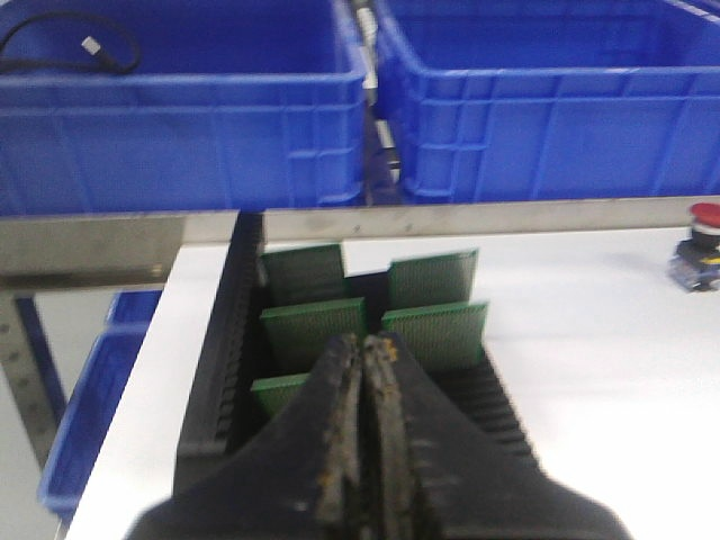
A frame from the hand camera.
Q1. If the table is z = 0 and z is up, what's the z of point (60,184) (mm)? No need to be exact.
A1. 70

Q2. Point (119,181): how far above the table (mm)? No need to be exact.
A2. 71

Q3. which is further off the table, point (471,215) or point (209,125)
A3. point (209,125)

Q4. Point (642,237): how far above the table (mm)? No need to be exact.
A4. 0

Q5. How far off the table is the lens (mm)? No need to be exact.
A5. 280

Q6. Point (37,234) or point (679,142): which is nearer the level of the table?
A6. point (37,234)

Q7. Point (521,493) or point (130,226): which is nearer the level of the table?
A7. point (130,226)

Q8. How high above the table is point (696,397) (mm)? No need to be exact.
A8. 0

